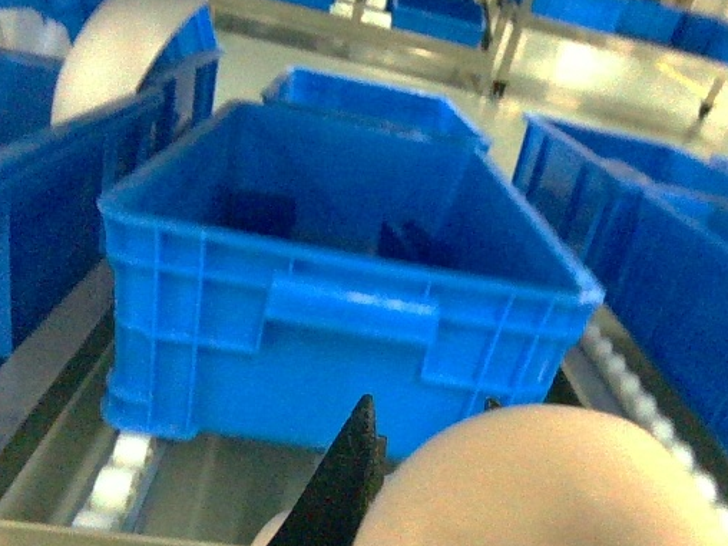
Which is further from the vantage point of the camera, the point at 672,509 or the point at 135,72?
the point at 135,72

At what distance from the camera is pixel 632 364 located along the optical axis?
713 millimetres

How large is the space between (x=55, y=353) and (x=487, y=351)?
1.040 feet

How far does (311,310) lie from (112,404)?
165 mm

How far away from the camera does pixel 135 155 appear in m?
0.629

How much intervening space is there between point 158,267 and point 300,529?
0.294 m

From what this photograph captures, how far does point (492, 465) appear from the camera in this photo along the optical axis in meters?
0.082

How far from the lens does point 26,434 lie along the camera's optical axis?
0.378 metres

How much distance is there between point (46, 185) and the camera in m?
0.437

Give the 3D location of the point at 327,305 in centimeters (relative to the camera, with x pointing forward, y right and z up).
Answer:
(34.3, -2.1, -1.9)

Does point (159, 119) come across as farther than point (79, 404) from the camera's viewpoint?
Yes

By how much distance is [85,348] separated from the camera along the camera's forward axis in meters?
0.455

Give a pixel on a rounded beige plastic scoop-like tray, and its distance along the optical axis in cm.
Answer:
(556, 508), 7.6 cm

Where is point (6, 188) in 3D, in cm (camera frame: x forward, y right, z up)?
(37.9, -23.0, 5.5)

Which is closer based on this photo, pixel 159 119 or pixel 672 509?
pixel 672 509

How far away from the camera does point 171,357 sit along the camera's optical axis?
381mm

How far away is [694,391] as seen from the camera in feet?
1.945

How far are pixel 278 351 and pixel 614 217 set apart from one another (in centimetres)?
57.0
